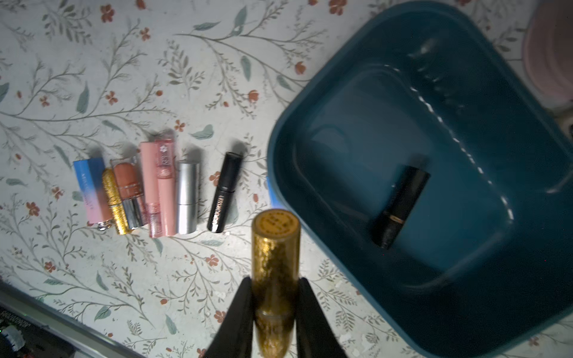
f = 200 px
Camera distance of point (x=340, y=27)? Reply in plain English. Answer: It's about 7.4 in away.
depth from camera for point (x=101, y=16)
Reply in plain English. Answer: It's about 8.2 in away.
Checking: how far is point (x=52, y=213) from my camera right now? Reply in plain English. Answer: It's about 10.2 in away.
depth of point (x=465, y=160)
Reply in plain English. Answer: Looks like 7.5 in.
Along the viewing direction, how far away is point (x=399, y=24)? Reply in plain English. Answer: I'd say 5.3 in.
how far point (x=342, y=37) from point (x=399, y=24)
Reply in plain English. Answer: About 2.5 in.
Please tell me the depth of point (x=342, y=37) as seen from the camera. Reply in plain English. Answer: It's roughly 7.4 in from the lens.
